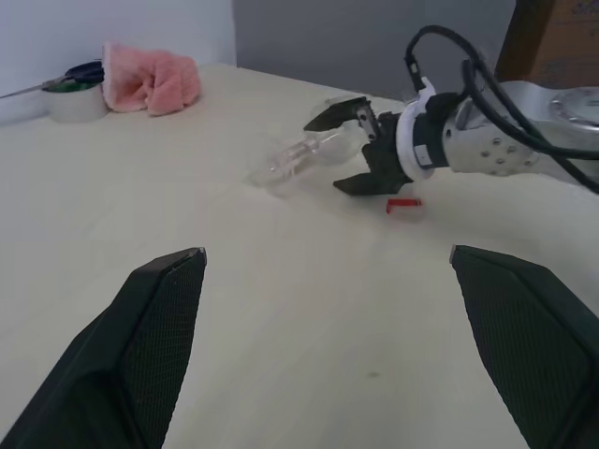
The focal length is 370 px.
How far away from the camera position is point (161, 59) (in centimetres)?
55.3

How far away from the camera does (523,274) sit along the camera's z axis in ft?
0.244

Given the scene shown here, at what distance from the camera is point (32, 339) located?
9.57 inches

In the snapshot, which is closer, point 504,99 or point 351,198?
point 504,99

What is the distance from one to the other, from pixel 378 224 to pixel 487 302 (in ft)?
0.860

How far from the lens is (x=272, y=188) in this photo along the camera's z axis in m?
0.393

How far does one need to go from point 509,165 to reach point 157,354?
0.278 meters

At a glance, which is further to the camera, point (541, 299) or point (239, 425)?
point (239, 425)

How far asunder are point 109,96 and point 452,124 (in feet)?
1.650

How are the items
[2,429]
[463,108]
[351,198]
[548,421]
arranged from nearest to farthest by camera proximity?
[548,421], [2,429], [463,108], [351,198]

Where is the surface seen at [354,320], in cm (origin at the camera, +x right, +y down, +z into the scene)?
(3.7, 6.6, 25.9)

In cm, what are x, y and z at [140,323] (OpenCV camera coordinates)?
(-2.8, 1.7, 6.4)

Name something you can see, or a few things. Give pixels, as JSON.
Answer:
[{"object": "wine glass", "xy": [305, 159]}]

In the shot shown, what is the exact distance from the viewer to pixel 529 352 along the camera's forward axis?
0.230 ft

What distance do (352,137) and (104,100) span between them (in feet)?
1.296

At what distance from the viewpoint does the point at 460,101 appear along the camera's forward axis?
27.8cm

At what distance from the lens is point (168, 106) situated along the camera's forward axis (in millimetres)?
560

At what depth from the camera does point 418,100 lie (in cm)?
31.4
